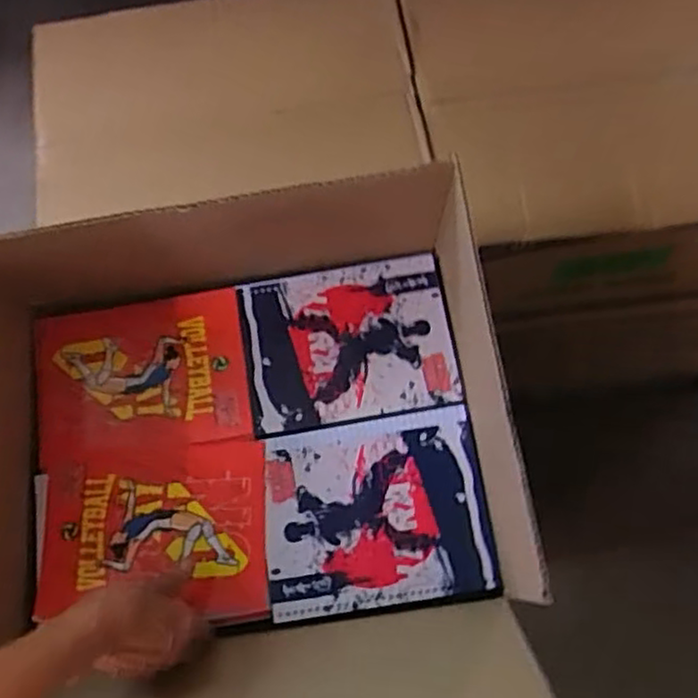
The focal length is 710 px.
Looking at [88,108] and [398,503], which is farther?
[88,108]

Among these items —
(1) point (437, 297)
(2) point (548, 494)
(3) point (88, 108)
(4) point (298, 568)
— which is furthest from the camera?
(2) point (548, 494)

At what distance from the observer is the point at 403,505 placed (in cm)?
63.3

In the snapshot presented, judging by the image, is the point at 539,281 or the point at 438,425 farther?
the point at 539,281

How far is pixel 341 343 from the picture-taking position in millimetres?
683

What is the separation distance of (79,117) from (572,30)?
1.789 ft

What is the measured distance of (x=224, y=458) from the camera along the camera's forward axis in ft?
2.13

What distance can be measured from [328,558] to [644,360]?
585 millimetres

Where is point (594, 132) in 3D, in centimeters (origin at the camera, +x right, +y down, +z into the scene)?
(26.1, -23.0, 75.5)

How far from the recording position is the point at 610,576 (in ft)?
3.17

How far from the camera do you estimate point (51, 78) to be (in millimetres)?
787

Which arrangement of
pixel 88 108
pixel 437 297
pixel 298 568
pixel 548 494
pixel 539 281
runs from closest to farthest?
1. pixel 298 568
2. pixel 437 297
3. pixel 88 108
4. pixel 539 281
5. pixel 548 494

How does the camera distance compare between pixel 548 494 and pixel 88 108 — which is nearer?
pixel 88 108

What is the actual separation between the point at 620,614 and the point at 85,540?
713mm

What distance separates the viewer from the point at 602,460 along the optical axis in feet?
3.23

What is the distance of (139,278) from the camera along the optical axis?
673 millimetres

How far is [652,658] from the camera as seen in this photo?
94.0cm

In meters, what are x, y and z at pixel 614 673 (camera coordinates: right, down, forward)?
(0.359, 0.439, 0.959)

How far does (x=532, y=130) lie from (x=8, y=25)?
1038 millimetres

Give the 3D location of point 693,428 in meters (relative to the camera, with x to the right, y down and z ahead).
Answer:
(0.470, 0.109, 0.969)

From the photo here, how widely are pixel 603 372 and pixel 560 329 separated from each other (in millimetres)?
87

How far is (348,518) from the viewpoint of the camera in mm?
634

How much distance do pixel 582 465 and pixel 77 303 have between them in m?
0.69
